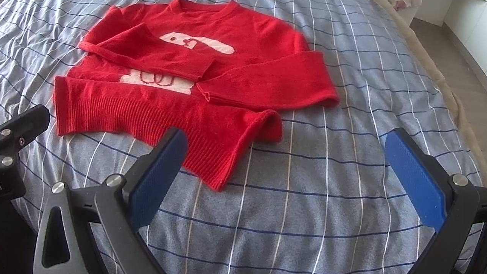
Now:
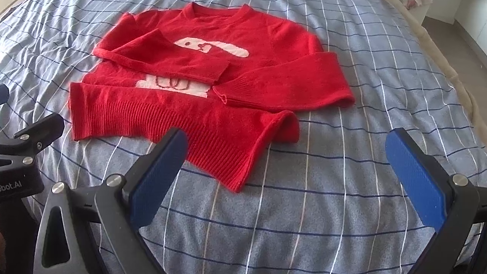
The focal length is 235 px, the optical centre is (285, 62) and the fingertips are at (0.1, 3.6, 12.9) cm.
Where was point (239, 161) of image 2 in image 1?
[221, 160]
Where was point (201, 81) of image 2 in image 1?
[185, 77]
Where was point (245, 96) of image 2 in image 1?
[229, 93]
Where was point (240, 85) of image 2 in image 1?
[224, 82]
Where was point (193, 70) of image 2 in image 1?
[177, 66]
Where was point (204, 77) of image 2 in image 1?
[188, 73]
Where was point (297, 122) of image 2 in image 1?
[280, 122]
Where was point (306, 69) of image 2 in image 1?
[291, 68]
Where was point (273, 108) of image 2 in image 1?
[256, 106]
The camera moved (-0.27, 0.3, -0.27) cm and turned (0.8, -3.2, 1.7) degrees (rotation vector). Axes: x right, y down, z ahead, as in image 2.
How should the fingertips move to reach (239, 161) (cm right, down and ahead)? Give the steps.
In image 1: (221, 160)
Lens distortion: too large to triangulate
Estimated depth ~ 25.1 cm
Right of the camera ~ -5.4 cm
Down from the camera ~ 11.5 cm
From the fingertips = (right, down, depth) - fingertips = (-5.4, 11.5, 25.1) - (0.1, 3.6, 12.9) = (-5.5, 7.9, 12.2) cm
Would the fingertips close on that exact spot? no
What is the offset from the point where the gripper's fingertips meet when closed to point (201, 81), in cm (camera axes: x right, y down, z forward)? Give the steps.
In image 1: (185, 77)
Lens distortion: small
Corrected for the turn = (185, 77) rotated by (-0.8, 3.2, -1.7) degrees = (201, 83)
Parallax in y = 83 - 81 = 2 px, too small to triangulate
Estimated depth ~ 33.6 cm
Right of the camera ~ -12.6 cm
Down from the camera ~ 2.9 cm
From the fingertips = (right, down, depth) - fingertips = (-12.6, 2.9, 33.6) - (0.1, 3.6, 12.9) = (-12.7, -0.7, 20.7) cm
Would the fingertips close on that exact spot? no
